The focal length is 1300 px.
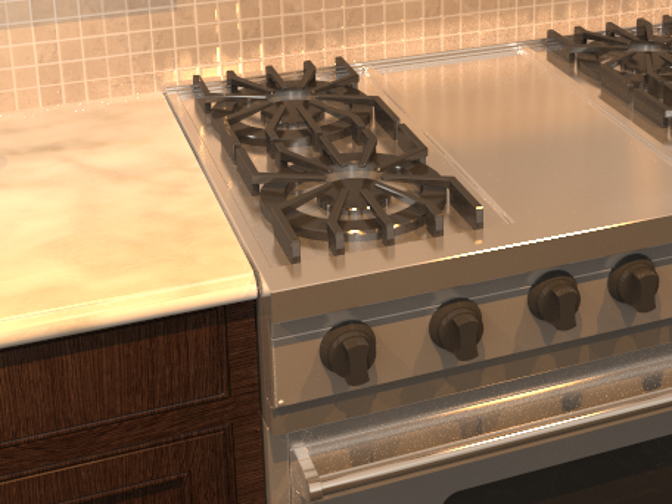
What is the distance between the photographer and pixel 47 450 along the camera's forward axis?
1.53m

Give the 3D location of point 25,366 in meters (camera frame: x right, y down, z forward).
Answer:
(-0.33, 0.11, 1.48)

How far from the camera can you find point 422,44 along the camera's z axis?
211 centimetres

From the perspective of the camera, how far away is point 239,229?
1580mm

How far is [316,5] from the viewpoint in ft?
6.65

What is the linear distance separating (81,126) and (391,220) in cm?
59

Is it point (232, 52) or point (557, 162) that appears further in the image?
point (232, 52)

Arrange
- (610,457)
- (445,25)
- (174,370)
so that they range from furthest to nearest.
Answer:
(445,25)
(610,457)
(174,370)

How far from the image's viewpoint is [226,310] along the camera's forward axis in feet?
4.98

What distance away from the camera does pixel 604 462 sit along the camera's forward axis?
179 cm

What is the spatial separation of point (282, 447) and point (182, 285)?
246 millimetres

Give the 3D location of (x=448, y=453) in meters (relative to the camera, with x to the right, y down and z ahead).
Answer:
(0.14, 0.24, 1.62)

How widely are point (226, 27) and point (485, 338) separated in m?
0.71

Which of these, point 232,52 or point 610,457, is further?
point 232,52

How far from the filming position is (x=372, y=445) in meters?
1.64

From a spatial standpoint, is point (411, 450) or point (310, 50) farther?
point (310, 50)

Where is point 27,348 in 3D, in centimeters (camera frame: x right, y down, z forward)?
(-32, 10, 147)

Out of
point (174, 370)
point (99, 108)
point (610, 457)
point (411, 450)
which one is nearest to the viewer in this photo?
point (174, 370)

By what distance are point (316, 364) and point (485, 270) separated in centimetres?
22

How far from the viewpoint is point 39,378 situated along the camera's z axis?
4.88 feet

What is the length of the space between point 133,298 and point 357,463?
0.36m

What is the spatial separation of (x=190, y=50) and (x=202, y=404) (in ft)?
2.13

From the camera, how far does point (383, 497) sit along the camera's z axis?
5.51ft
